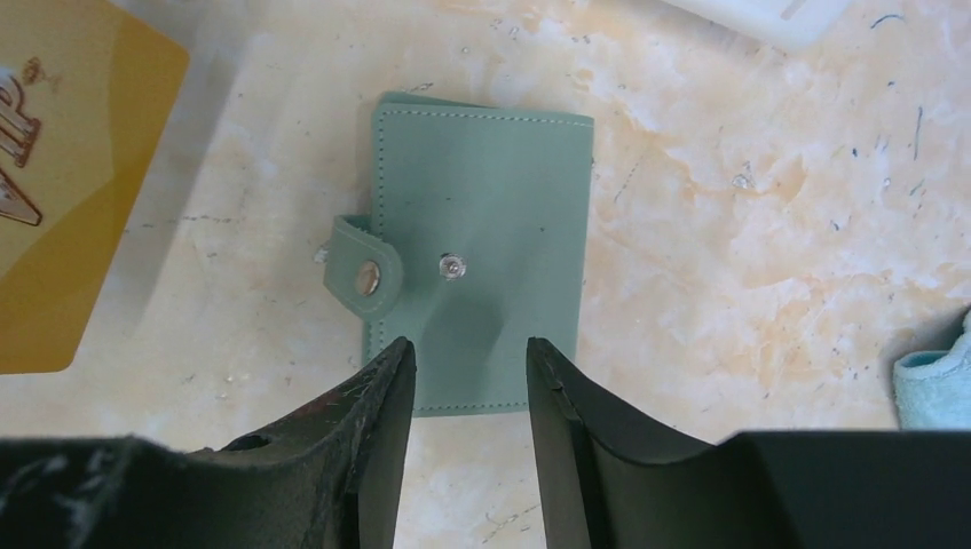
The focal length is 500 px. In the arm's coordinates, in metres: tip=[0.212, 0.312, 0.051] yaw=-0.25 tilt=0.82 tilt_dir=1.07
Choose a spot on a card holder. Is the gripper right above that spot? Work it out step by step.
Card holder: at (456, 265)
Where the gripper would land: (458, 332)
Error right in the picture: about -0.001 m
Error up in the picture: about 0.023 m
Picture right, in the arm's axes = (cos(yaw), sin(yaw)) = (cos(-0.25), sin(-0.25)) = (0.969, -0.247)
Picture up, in the arm's axes = (-sin(yaw), cos(yaw)) = (0.247, 0.969)
Move = error right * picture right + error up * picture up = -0.001 * (0.969, -0.247) + 0.023 * (0.247, 0.969) = (0.005, 0.023) m
Goal = tip + move = (0.212, 0.312) + (0.005, 0.023) = (0.217, 0.335) m
Distance to move = sqrt(0.005^2 + 0.023^2) = 0.024 m
Lined up (within 0.02 m)? 0.024 >= 0.02, so no
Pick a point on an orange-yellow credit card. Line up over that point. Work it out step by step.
Orange-yellow credit card: at (92, 69)
Where the gripper would land: (458, 332)
Error right in the picture: about -0.087 m
Error up in the picture: about 0.067 m
Picture right, in the arm's axes = (cos(yaw), sin(yaw)) = (cos(-0.25), sin(-0.25)) = (0.969, -0.247)
Picture up, in the arm's axes = (-sin(yaw), cos(yaw)) = (0.247, 0.969)
Move = error right * picture right + error up * picture up = -0.087 * (0.969, -0.247) + 0.067 * (0.247, 0.969) = (-0.068, 0.086) m
Goal = tip + move = (0.212, 0.312) + (-0.068, 0.086) = (0.144, 0.398) m
Distance to move = sqrt((-0.068)^2 + 0.086^2) = 0.110 m
Lined up to begin with (within 0.02 m)? 0.110 >= 0.02, so no
